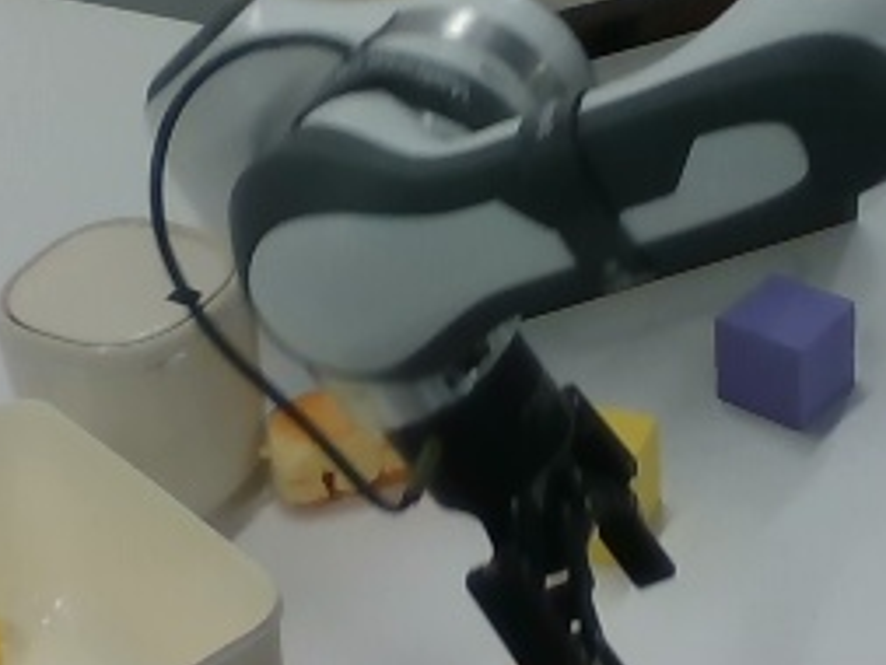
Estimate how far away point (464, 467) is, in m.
0.90
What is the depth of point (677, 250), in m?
0.70
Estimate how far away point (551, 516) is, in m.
0.92
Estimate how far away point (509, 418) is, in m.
0.90
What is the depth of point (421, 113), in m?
0.76
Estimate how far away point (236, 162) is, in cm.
83.9
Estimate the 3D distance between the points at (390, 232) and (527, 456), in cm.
20.9
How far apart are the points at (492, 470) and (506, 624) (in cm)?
6.4
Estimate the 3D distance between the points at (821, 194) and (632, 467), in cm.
35.5
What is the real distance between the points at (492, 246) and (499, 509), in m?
0.22
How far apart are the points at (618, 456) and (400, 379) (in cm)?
25.8
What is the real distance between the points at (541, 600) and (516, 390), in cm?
8.8
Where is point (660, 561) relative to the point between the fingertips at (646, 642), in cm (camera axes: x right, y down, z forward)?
0.9, -3.2, 3.0
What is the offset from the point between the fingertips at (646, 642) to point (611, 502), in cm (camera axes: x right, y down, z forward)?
-1.6, -6.3, 0.2
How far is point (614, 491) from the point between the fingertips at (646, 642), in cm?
7.0
